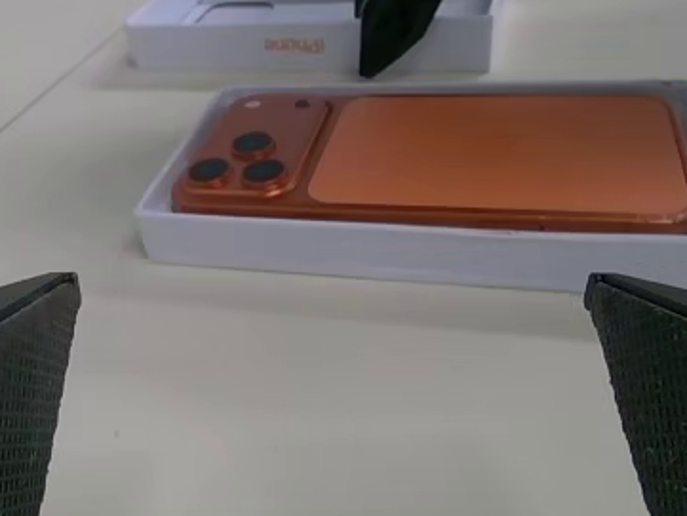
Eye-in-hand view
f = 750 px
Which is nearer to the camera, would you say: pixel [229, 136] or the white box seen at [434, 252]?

the white box seen at [434, 252]

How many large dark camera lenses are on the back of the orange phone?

Three

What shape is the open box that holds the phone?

The open box is a long, shallow rectangle.

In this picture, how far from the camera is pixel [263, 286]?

0.229 meters

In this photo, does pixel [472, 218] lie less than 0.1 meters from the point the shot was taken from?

no

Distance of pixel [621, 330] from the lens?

0.097 meters

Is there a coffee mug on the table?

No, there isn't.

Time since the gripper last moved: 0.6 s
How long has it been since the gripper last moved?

0.6 s

